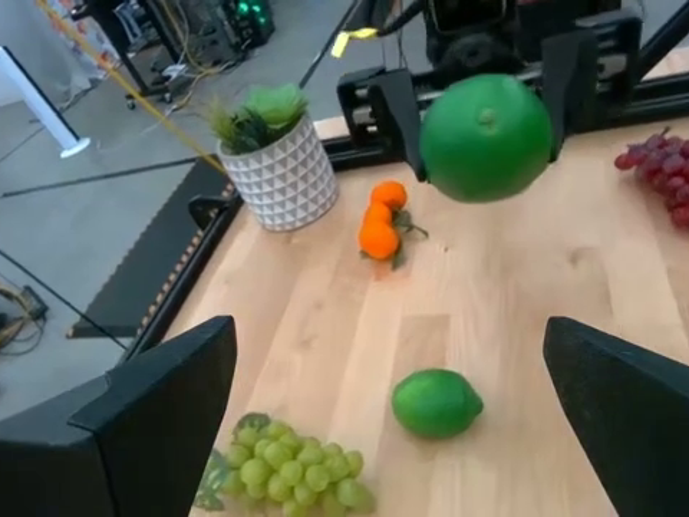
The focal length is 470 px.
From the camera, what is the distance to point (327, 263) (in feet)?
1.88

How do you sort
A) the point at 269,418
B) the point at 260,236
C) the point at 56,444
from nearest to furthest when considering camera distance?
the point at 56,444, the point at 269,418, the point at 260,236

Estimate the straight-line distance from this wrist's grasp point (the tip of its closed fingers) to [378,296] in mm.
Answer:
395

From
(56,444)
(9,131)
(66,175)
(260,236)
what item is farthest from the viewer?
(9,131)

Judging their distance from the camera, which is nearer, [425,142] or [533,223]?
[425,142]

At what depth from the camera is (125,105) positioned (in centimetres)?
486.9

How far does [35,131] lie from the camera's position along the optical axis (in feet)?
16.20

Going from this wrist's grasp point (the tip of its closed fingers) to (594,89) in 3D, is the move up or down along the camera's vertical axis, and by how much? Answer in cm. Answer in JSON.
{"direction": "up", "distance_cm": 12.0}

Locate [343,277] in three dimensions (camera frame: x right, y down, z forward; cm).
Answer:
(-0.1, 2.3, 54.5)

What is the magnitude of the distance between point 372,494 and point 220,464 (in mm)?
122

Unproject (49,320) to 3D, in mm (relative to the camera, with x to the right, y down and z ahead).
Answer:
(-1514, 321, 2377)

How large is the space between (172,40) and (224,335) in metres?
5.10

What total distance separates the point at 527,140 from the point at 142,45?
17.074ft

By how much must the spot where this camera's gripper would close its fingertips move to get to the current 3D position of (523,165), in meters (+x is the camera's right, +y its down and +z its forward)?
(0.076, -0.065, 0.117)

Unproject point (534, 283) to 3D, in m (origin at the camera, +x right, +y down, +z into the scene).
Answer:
(0.183, 0.024, 0.445)

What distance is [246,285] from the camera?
1.955ft

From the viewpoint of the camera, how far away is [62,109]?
16.978ft

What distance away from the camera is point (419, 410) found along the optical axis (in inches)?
13.86

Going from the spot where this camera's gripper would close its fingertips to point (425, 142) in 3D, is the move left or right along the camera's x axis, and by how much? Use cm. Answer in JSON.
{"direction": "right", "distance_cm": 3.1}

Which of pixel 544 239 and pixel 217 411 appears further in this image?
pixel 544 239

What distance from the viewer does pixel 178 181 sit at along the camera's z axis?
304.8 centimetres

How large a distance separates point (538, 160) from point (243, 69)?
4.59 meters

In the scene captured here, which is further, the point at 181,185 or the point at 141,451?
the point at 181,185

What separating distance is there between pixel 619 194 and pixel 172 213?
2587mm

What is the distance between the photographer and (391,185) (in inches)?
22.75

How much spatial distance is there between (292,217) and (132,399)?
0.57m

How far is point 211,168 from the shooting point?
9.891 feet
